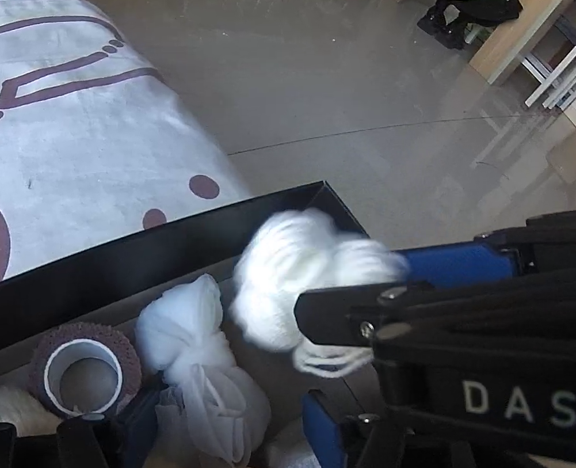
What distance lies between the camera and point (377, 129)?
787 mm

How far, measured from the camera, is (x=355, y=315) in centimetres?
12.4

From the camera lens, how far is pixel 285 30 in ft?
2.992

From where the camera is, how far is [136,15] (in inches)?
28.21

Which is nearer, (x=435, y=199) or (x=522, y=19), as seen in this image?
(x=435, y=199)

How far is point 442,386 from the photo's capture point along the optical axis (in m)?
0.067

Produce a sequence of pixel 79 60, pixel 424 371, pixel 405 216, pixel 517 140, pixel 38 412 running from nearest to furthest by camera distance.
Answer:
pixel 424 371, pixel 38 412, pixel 79 60, pixel 405 216, pixel 517 140

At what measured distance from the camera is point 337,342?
0.441 feet

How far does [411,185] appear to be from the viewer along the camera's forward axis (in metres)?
0.719

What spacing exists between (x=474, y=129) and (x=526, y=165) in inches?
9.02

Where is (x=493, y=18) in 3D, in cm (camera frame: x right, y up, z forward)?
(76.4, 80.6, 129.5)

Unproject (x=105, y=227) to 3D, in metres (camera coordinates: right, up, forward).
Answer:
(-0.095, 0.005, 0.211)

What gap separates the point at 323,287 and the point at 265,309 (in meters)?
0.023

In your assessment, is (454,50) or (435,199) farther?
(454,50)

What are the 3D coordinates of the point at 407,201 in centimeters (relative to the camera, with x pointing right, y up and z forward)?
(19.7, 5.7, 68.5)

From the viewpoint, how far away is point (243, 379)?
0.152 meters

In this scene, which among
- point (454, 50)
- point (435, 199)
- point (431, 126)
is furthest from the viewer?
point (454, 50)

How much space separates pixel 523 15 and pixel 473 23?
256 millimetres

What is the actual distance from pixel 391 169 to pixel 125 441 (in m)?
0.686

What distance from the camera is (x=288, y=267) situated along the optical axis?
0.470ft

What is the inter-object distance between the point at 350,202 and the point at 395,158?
0.638 feet

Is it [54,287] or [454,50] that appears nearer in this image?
[54,287]

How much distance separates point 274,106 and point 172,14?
32.5 cm
